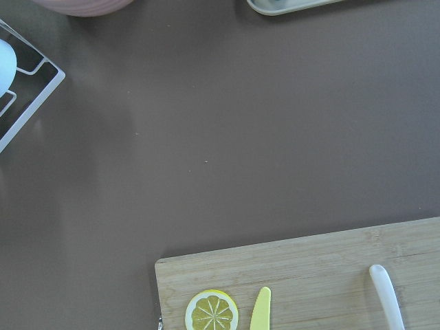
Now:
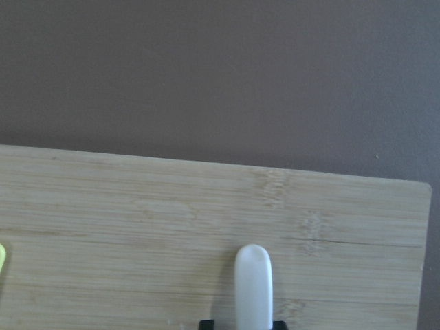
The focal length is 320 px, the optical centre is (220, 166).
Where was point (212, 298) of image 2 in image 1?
[362, 292]
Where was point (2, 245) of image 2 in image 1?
[268, 287]
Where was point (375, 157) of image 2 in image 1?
[418, 209]
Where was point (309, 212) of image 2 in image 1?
[394, 244]
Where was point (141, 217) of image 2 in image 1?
[320, 263]
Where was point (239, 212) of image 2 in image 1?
[362, 251]
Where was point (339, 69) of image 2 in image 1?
[388, 172]
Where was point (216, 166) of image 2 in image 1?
[346, 233]
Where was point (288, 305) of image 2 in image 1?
[396, 289]
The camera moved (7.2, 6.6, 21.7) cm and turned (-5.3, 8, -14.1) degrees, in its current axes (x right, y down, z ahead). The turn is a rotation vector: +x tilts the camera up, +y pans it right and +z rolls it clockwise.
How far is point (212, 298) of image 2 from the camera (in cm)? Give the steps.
Match in image 1: (362, 292)
Lens distortion: small
With the camera's turn undone = (362, 292) rotated by (5.3, -8, 14.1) degrees = (280, 278)
Disparity in x = 280 − 212 = 68 px
Pixels from centre = 280 − 220 = 60 px
Depth = (focal length × move right − pixels from centre × move ahead) ÷ disparity = (320 × 7.2 − 60 × 21.7) ÷ 68 = (2304 − 1302) ÷ 68 = 1002 ÷ 68 = 14.7 cm
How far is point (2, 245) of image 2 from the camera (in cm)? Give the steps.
Match in image 1: (268, 287)
Lens distortion: small
With the camera's turn undone = (268, 287) rotated by (5.3, -8, 14.1) degrees = (196, 256)
Disparity in x = 196 − 2 = 194 px
Pixels from centre = 196 − 220 = -24 px
Depth = (focal length × move right − pixels from centre × move ahead) ÷ disparity = (320 × 7.2 − (-24) × 21.7) ÷ 194 = (2304 − (-520.8)) ÷ 194 = 2824.8 ÷ 194 = 14.6 cm
